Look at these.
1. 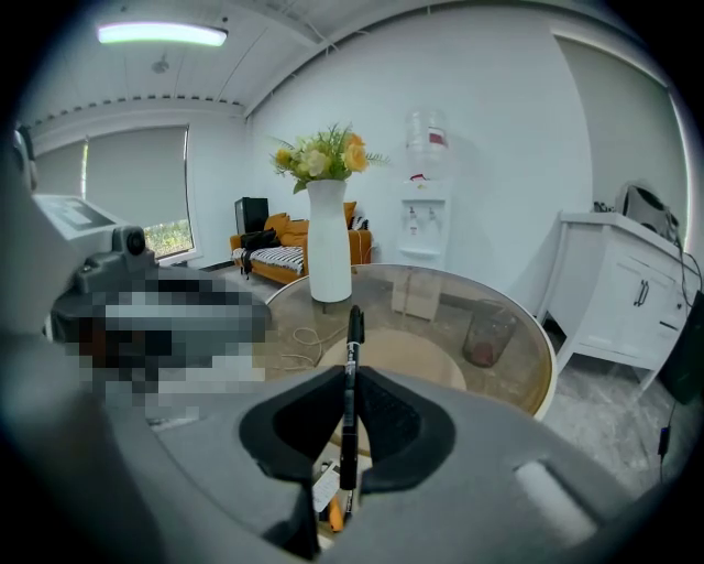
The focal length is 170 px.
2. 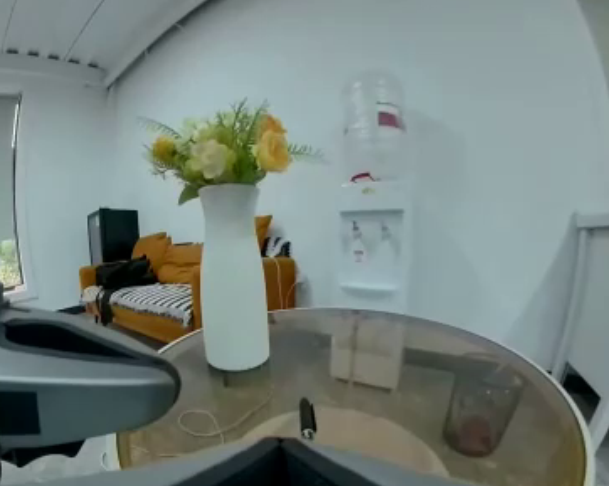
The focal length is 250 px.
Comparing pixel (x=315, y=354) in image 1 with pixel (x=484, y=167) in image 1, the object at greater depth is pixel (x=484, y=167) in image 1.
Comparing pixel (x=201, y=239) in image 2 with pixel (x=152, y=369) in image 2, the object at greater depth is pixel (x=201, y=239) in image 2.
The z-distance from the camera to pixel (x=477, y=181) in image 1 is 84.1cm.
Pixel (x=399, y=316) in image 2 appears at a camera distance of 56.4cm.
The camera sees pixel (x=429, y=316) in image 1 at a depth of 30.4cm.
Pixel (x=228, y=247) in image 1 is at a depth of 244.2cm.
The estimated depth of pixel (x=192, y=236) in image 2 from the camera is 195.1cm.
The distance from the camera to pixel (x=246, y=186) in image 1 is 242.6cm.
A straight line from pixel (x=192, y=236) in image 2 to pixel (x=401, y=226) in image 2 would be 160.4cm long.
